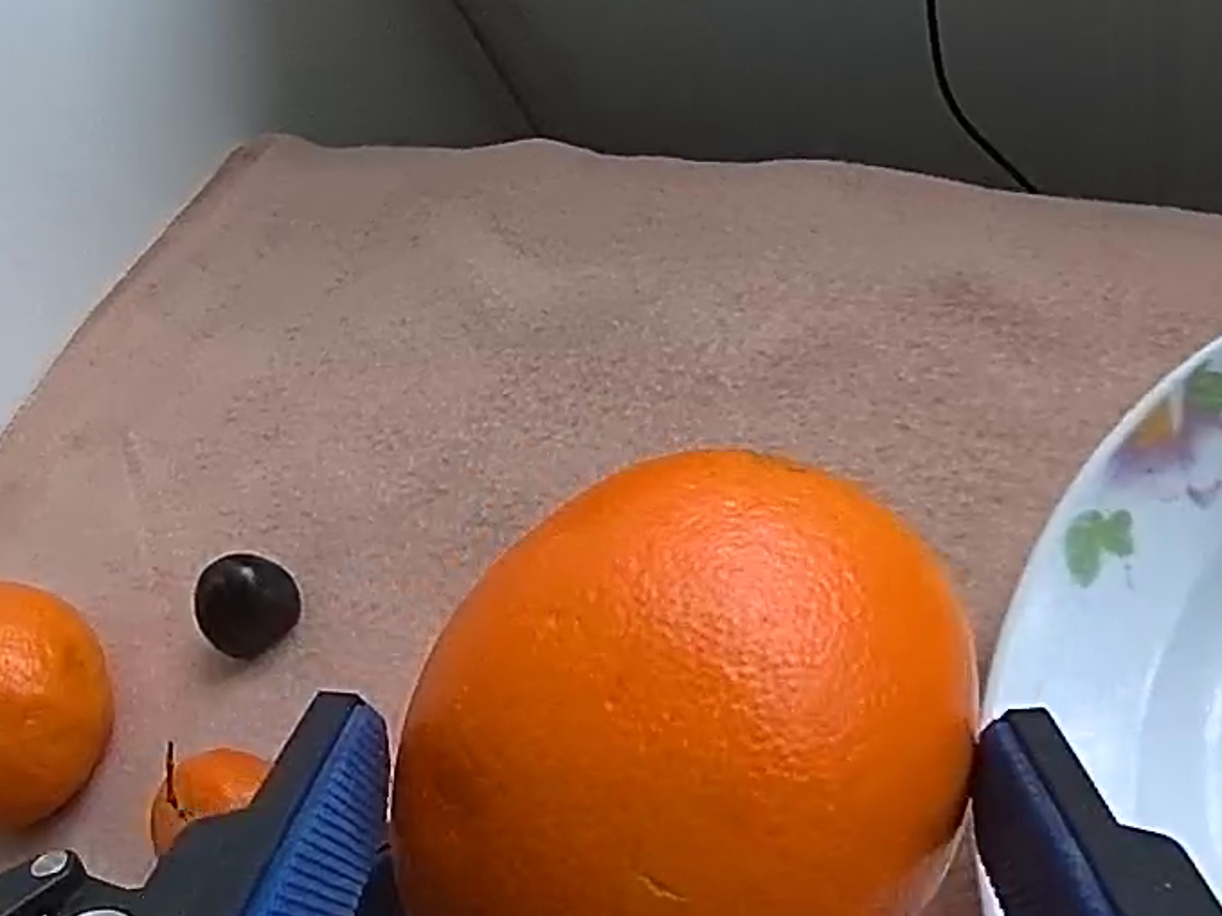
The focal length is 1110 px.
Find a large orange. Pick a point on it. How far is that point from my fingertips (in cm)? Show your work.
Where the fingertips would meet: pixel (679, 741), depth ≈ 12.9 cm
Large orange: pixel (686, 733), depth ≈ 10.0 cm
Forward = object depth − fingertip depth = 10.0 − 12.9 = -2.9 cm
Right of the fingertips ≈ 0.0 cm
Down from the fingertips ≈ -0.9 cm
Distance = √(forward² + right² + down²) = √((-2.9)² + 0.0² + (-0.9)²) = 3.0 cm
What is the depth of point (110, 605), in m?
0.31
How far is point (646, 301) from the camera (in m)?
0.29
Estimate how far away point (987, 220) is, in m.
0.27
